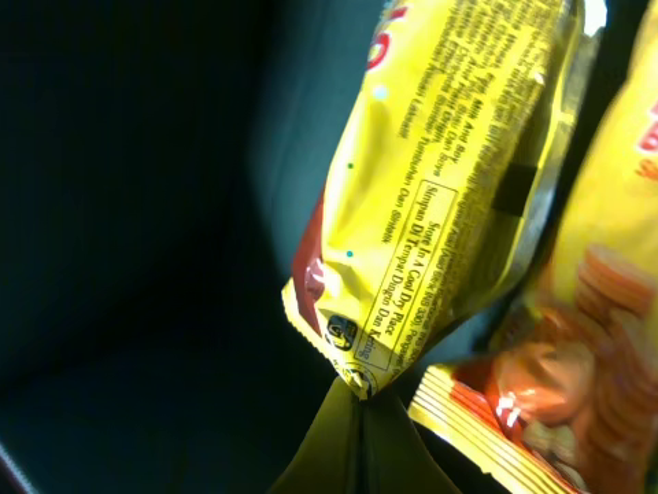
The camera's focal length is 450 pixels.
As seen in the photo, which lies farther from the camera: the surface at column 369, row 243 or the surface at column 82, row 142?
Answer: the surface at column 82, row 142
What's the z-distance of the surface at column 166, row 421 from the camera in cm?
Answer: 13.0 cm
Where along the depth axis is the surface at column 152, row 280, counting from the camera in cm?
Answer: 14.8 cm
